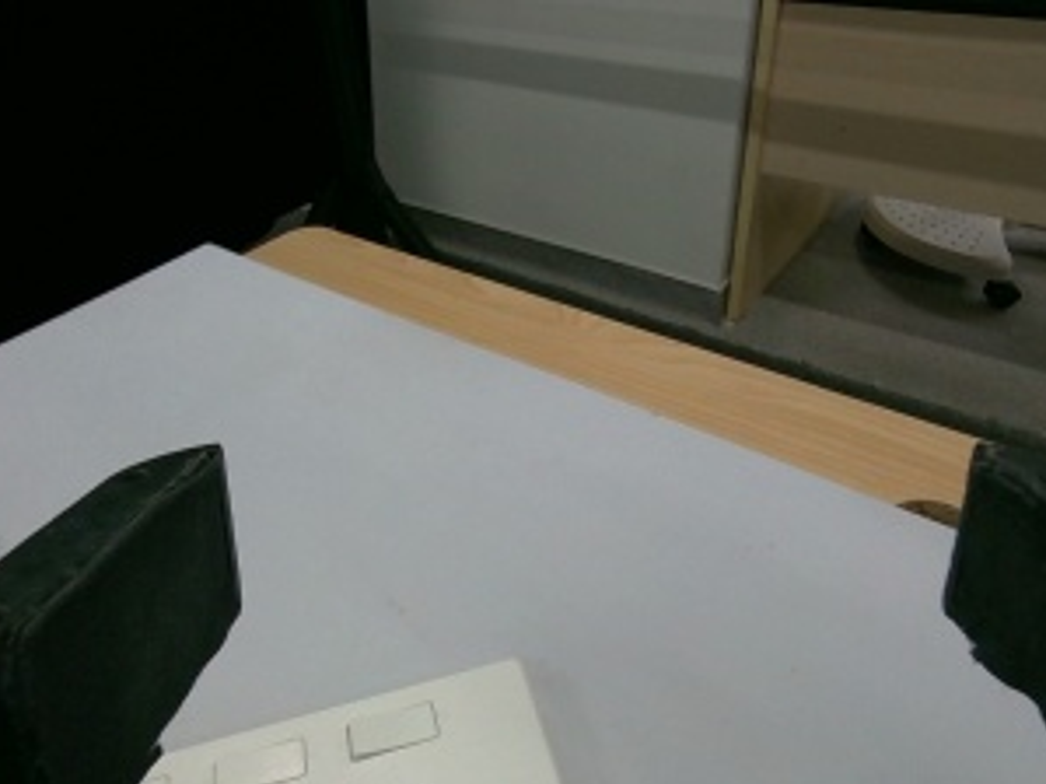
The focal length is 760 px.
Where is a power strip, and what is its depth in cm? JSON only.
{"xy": [418, 761], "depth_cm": 24.6}
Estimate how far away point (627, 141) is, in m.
1.474
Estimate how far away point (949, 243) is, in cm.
159.0
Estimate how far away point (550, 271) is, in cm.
172.6
